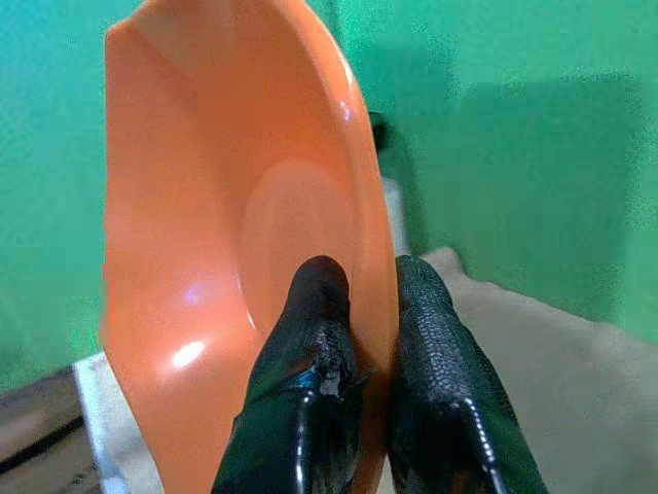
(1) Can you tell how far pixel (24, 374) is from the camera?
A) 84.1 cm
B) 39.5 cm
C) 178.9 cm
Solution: B)
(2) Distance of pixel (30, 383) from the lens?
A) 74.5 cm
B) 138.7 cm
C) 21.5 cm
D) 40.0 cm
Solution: D)
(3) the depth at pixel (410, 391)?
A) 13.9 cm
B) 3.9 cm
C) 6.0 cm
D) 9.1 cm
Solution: C)
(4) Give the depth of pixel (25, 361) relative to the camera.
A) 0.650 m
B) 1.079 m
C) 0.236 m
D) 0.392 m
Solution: D)
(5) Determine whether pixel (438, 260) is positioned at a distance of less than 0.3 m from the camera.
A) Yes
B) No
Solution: B)
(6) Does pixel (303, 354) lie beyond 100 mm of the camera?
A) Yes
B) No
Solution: B)
